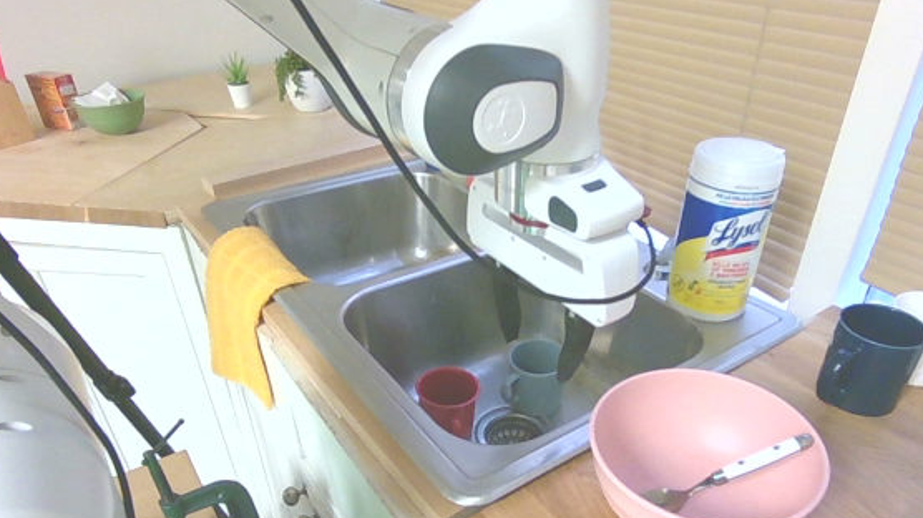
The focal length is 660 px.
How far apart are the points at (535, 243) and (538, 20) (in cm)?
18.8
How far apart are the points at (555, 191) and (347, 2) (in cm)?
19.9
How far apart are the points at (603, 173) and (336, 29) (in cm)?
22.6
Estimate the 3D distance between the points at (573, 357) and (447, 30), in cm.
30.3
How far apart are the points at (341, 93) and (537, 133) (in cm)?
15.8
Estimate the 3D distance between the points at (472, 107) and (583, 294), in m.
0.19
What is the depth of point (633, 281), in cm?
53.0
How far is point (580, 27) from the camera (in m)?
0.45
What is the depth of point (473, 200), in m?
0.63
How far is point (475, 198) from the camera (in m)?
0.63
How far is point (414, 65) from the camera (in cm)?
43.0
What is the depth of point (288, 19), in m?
0.43
